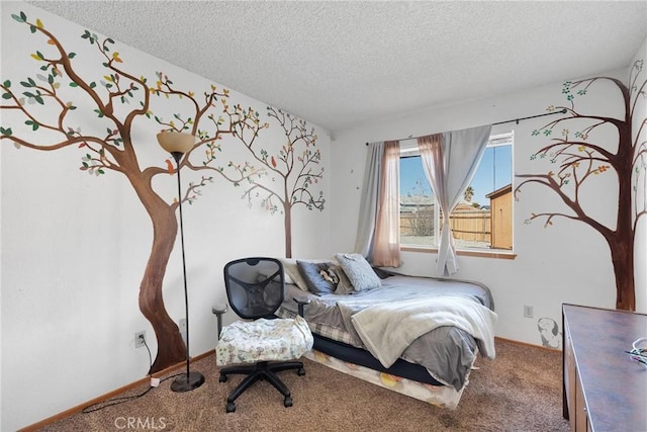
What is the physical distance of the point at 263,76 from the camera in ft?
8.64

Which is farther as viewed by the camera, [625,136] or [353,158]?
[353,158]

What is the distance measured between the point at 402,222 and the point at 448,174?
825mm

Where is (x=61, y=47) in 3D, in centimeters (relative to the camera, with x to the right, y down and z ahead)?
(-174, -112, 188)

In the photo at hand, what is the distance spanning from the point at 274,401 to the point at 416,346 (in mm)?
1053

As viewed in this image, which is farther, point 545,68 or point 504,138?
point 504,138

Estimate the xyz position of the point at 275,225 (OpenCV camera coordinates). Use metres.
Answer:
(-0.58, 0.11, 3.41)

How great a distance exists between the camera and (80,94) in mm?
1965

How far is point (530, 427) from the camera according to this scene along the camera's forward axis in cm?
171

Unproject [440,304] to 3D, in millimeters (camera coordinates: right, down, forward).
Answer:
(878, 661, 2141)

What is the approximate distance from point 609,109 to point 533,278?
1.66 meters

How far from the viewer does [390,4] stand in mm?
1734

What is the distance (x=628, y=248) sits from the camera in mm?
2438

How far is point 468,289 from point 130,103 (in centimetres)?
335

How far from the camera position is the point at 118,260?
213cm

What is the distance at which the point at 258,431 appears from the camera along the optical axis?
5.58 feet

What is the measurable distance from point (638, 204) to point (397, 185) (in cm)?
212

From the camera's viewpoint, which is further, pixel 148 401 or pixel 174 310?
pixel 174 310

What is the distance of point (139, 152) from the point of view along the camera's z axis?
2.25m

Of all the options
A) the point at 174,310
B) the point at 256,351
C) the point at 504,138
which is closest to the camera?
the point at 256,351

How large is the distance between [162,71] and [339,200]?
259 centimetres

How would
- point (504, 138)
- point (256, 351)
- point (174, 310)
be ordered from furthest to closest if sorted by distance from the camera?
point (504, 138) > point (174, 310) > point (256, 351)

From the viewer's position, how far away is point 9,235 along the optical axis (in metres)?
1.69
